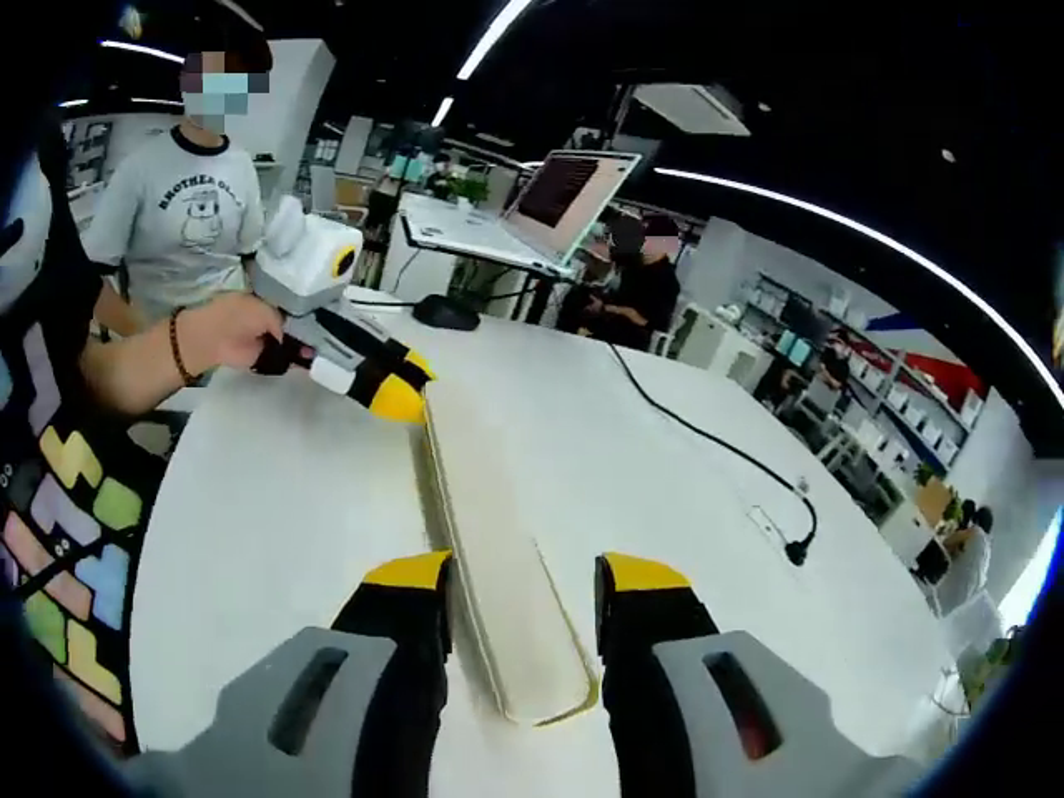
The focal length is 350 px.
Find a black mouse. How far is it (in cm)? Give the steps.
Position in the image: (438, 311)
Edge pixels: (417, 304), (477, 324)
Size in the image = sqrt((477 - 417)^2 + (324 - 304)^2) = 63 px
Physical size: about 9.2 cm
Depth = focal length * physical size / size in the image = 350 * 9.2 / 63 = 51.1 cm
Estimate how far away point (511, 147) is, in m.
4.47
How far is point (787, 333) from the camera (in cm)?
286.4
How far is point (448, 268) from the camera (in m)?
1.85
